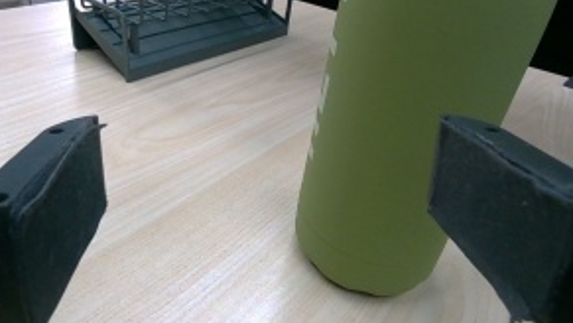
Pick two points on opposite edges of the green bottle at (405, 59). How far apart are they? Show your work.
Physical span ≈ 6.3 cm
Edges: (336, 39), (515, 92)
Span in the image = √((515 − 336)² + (92 − 39)²) = 187 px
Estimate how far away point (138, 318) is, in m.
0.176
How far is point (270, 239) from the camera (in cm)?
22.1
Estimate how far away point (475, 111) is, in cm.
14.3
